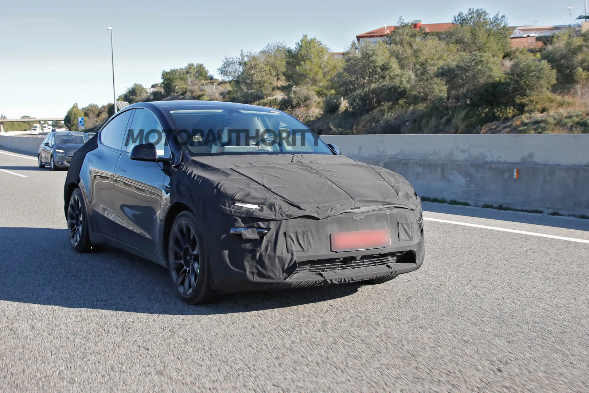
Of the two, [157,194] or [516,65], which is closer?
[157,194]

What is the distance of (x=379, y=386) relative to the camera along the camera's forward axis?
9.82ft

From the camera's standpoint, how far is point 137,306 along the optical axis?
14.6ft

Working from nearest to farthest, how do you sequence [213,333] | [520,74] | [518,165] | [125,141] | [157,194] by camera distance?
[213,333] < [157,194] < [125,141] < [518,165] < [520,74]

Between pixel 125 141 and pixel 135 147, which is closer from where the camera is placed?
pixel 135 147

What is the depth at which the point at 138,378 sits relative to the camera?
312cm

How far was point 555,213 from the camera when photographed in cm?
953

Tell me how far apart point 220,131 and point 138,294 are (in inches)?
63.1

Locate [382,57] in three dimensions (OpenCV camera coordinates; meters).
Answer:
(5.93, -9.37, 38.72)

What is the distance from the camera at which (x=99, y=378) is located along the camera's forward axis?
10.3 ft

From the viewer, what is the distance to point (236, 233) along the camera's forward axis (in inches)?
152

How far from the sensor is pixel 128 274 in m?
5.51

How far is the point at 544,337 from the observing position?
3.74 m

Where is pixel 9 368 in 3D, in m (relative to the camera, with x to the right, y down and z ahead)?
(-1.64, 0.99, 3.30)

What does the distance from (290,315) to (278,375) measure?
1.04 metres

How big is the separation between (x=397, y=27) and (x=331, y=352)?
2208 inches

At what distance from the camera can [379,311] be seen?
4.27m

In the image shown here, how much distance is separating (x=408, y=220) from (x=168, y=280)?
2285 millimetres

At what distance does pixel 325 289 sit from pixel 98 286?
200cm

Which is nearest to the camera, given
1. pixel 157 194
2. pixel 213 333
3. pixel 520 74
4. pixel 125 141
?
pixel 213 333

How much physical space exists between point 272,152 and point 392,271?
1.64 metres

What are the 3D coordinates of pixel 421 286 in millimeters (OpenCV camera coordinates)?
(1095, 782, 4949)

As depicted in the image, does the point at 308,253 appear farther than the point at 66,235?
No
